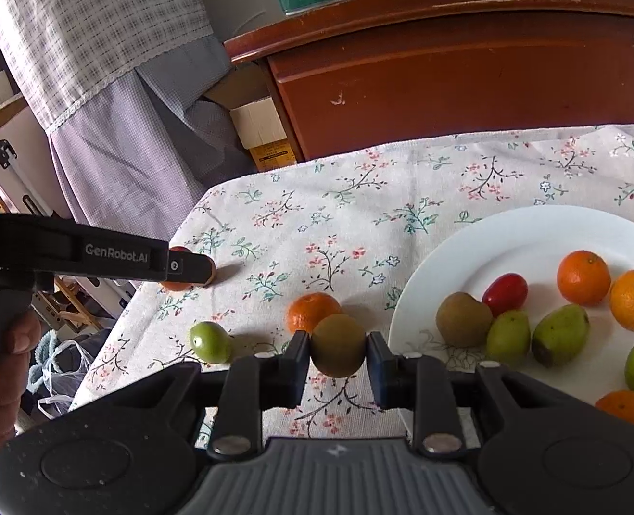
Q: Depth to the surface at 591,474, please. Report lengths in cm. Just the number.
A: 3.8
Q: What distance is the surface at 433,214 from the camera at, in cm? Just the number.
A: 27.1
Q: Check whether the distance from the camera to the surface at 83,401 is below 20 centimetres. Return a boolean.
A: False
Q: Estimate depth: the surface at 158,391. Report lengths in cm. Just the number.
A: 7.9
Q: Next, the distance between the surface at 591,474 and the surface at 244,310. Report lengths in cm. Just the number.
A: 24.9
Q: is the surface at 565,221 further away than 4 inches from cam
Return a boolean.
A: True
